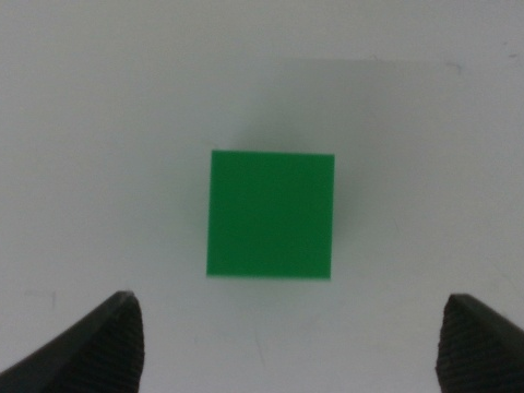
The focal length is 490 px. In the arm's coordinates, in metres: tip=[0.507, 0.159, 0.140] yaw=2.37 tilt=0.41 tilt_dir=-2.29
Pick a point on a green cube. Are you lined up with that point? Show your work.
Green cube: pixel (272, 214)
Going straight down, the gripper lands at: (285, 285)
Gap right in the picture ≈ -0.005 m
Gap up in the picture ≈ 0.028 m
Picture right, in the arm's axes = (cos(yaw), sin(yaw)) = (cos(2.37), sin(2.37)) = (-0.717, 0.697)
Picture up, in the arm's axes = (-sin(yaw), cos(yaw)) = (-0.697, -0.717)
Move = gap right × picture right + gap up × picture up = -0.005 × (-0.717, 0.697) + 0.028 × (-0.697, -0.717) = (-0.016, -0.024) m
New position = tip + move = (0.507, 0.159) + (-0.016, -0.024) = (0.491, 0.135) m
Length of the move = √((-0.016)² + (-0.024)²) = 0.029 m
Lined up (within 0.02 m)? 0.029 ≥ 0.02, so no
